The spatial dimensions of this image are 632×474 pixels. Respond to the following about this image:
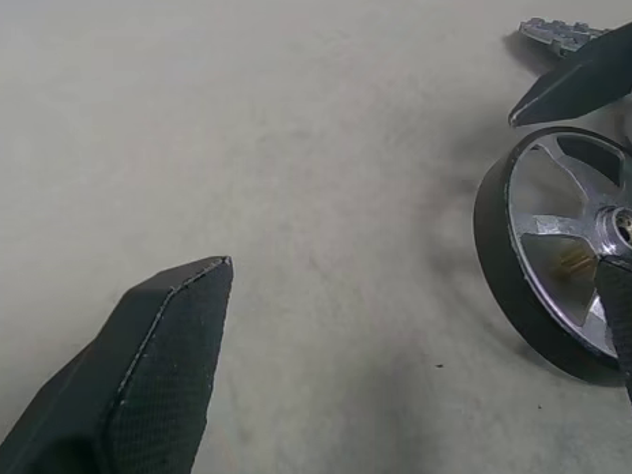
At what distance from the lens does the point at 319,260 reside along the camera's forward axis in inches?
5.70

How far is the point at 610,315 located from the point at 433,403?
0.045m

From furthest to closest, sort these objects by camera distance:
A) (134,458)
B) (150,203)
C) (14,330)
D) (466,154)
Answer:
1. (466,154)
2. (150,203)
3. (14,330)
4. (134,458)

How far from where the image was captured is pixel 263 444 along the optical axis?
10.7cm

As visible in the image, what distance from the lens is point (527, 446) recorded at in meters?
0.118

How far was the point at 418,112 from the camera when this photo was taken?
0.661ft

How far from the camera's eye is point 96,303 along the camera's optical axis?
0.121m

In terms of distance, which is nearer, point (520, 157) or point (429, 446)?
point (429, 446)

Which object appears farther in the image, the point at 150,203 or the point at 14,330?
the point at 150,203

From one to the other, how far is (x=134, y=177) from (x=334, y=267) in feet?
0.198

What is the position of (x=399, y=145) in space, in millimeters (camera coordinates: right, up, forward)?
(29, 32, 186)

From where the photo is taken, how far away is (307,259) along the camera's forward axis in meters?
0.144

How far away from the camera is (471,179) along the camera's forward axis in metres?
0.180

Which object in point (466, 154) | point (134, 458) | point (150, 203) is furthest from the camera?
point (466, 154)

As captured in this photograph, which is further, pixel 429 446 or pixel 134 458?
pixel 429 446

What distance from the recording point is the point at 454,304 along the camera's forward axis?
0.142 meters

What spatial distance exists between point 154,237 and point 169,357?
0.230 feet

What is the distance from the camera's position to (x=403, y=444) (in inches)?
4.46

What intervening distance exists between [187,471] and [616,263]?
3.09 inches

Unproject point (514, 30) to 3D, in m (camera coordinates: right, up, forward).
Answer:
(0.104, 0.109, 0.273)

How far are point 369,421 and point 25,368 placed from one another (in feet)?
0.227

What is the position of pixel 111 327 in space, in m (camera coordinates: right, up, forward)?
(-0.026, -0.012, 0.072)
